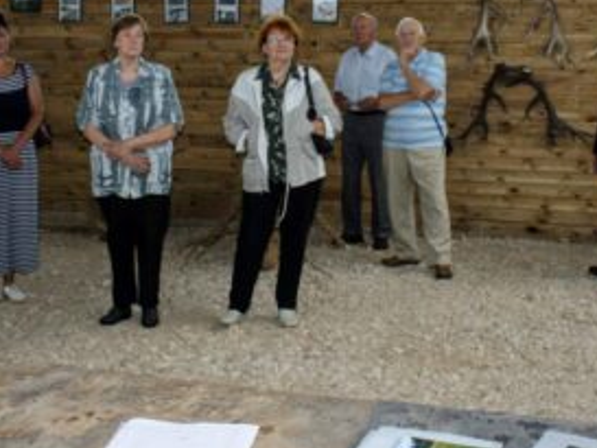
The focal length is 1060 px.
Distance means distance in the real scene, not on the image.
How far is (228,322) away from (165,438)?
375cm

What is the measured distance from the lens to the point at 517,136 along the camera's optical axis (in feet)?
28.3

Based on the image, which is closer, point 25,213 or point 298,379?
point 298,379

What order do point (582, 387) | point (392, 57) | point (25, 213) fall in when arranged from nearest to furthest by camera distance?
1. point (582, 387)
2. point (25, 213)
3. point (392, 57)

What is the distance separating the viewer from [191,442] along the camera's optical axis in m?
1.91

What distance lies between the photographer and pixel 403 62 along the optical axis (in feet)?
22.1

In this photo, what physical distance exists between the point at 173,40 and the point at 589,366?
5.18 meters

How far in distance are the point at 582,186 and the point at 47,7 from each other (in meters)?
4.80

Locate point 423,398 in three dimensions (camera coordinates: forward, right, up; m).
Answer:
(4.64, 0.53, -0.74)

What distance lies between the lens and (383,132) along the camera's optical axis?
7.63 m

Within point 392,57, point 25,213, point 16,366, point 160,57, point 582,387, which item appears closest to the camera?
point 16,366

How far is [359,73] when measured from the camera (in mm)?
7924

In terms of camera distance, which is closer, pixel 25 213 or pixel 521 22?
pixel 25 213

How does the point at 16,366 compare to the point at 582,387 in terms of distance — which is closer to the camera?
the point at 16,366

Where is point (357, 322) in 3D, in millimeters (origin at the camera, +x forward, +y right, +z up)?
(5889, 322, -535)

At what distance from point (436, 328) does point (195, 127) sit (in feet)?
12.7

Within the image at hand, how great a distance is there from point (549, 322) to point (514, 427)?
13.5 ft

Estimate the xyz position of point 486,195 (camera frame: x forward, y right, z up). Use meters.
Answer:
(8.77, 1.54, 0.24)

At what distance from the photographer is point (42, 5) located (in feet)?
30.1

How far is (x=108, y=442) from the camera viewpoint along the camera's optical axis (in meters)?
1.92

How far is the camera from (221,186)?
9004 mm

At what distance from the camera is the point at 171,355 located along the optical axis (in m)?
5.17

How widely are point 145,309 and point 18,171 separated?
1009mm
